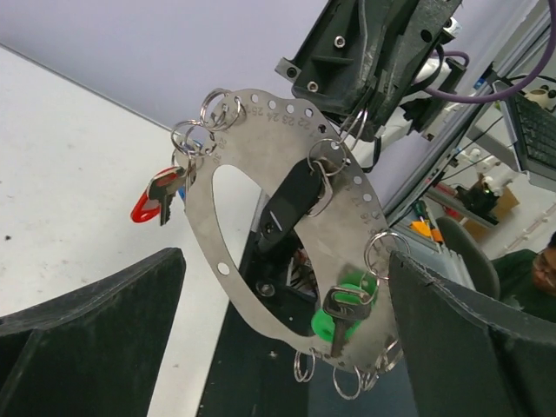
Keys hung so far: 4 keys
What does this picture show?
A flat metal ring with numbered holes carries several key rings and keys, seen between two dark gripper fingers beside a white surface.
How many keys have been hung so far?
4 keys
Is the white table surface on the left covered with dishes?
No, there are no dishes on it.
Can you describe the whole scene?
Two dark gripper fingers frame a metal key ring plate hung with small rings, keys and coloured tags, close to a black mechanical device. A mostly bare white surface fills the left side. On the right, the tilted background shows a cluttered work area with a keyboard and part of a person.
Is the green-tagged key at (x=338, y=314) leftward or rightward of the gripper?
right
